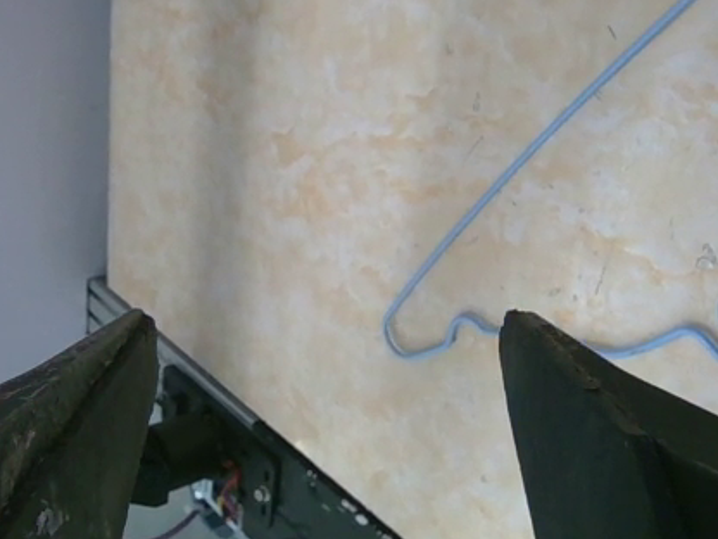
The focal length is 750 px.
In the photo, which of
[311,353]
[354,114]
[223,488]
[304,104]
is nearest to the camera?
[354,114]

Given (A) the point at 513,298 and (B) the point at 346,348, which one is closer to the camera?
(A) the point at 513,298

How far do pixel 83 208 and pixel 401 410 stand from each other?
53.0 centimetres

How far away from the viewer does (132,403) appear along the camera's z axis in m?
0.133

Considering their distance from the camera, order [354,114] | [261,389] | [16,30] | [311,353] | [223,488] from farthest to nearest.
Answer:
[16,30], [223,488], [261,389], [311,353], [354,114]

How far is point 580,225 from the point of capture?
1.283 ft

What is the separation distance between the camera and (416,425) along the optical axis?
512mm

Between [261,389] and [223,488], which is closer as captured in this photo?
[261,389]

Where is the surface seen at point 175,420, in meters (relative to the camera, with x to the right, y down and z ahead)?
(-0.171, 0.139, 0.701)

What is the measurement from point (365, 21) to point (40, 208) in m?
0.521

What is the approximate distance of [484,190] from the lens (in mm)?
435

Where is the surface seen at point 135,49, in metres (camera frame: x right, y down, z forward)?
(-0.226, -0.222, 0.738)

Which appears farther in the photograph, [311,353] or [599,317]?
[311,353]

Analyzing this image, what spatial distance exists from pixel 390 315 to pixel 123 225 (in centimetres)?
42.2

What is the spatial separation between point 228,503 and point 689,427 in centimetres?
67.0

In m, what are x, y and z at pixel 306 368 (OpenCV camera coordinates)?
(-0.042, 0.078, 0.599)

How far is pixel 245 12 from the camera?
58.5 cm

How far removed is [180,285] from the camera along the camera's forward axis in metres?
0.741

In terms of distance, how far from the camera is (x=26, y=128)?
2.629ft

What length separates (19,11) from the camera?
29.62 inches

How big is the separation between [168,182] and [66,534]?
2.136 feet

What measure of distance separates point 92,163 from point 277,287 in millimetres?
377

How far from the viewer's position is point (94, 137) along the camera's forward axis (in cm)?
85.3
